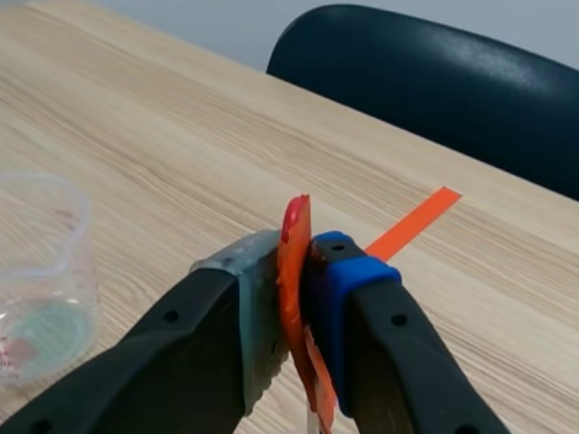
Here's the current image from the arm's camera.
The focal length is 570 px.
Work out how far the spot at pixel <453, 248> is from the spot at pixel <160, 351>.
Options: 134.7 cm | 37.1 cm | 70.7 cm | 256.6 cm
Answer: 37.1 cm
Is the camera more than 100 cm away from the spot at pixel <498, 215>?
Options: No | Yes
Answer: No
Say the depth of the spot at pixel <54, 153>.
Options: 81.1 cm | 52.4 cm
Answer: 52.4 cm
